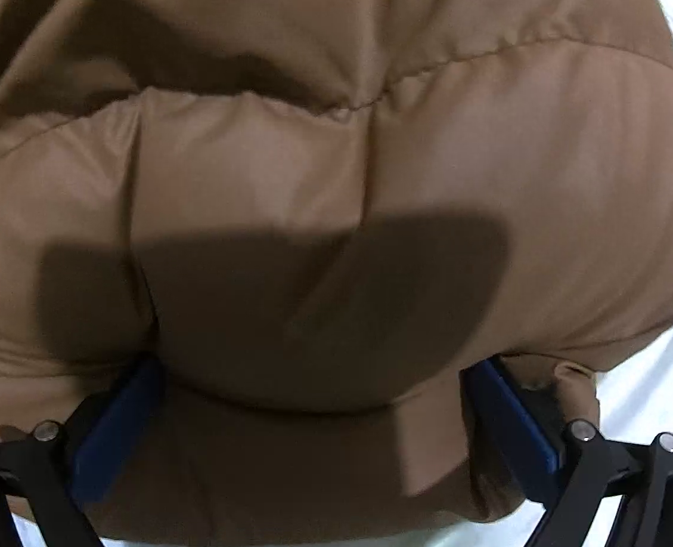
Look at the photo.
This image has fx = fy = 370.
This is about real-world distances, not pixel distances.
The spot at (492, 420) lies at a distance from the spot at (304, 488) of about 5.9 cm.
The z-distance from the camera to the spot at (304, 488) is 9.9 cm.
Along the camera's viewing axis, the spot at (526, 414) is 7.8 cm out.
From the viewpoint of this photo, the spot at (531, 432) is 7.3 cm away.
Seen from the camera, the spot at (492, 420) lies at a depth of 9.1 cm.
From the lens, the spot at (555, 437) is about 7.0 cm away.
